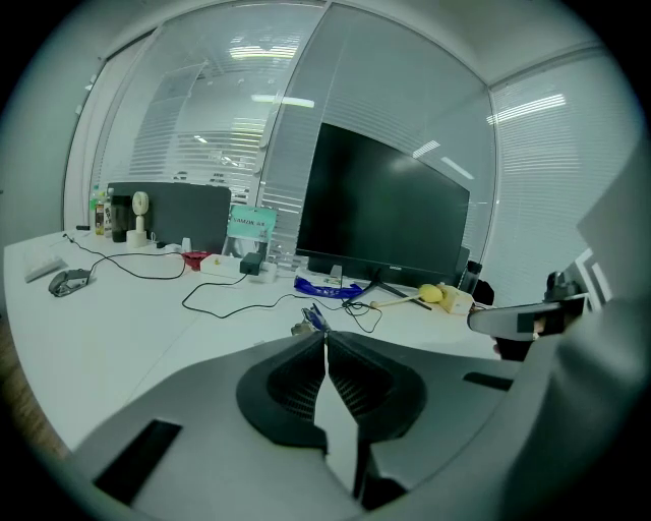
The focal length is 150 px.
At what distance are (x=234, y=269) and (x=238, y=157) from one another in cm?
40.1

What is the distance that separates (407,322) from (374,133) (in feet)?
2.19

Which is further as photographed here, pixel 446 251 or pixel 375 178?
pixel 446 251

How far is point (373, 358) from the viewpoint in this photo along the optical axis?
0.06m

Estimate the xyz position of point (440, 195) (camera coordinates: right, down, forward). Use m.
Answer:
(0.388, -0.213, 0.424)

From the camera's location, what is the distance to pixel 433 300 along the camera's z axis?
49.5 centimetres

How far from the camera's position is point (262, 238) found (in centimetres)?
48.5

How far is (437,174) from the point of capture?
0.41 meters

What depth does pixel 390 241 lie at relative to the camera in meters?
0.42

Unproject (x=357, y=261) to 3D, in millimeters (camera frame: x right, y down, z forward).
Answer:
(89, 5, 418)

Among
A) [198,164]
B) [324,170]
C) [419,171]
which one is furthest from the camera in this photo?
[198,164]

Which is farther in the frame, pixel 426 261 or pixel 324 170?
pixel 426 261

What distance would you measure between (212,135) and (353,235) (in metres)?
0.66

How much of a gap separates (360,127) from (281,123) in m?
0.30

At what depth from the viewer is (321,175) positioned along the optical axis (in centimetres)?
35.3

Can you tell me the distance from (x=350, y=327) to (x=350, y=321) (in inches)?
0.90

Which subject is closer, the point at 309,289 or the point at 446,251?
the point at 309,289

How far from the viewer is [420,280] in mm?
614

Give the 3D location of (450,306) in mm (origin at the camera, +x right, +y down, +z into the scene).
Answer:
(441, 170, 444)

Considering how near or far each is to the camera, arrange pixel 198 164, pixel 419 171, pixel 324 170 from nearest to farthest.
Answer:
pixel 324 170, pixel 419 171, pixel 198 164

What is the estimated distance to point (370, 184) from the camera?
377 mm

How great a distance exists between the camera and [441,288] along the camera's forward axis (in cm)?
51.0

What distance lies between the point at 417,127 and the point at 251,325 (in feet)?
3.02
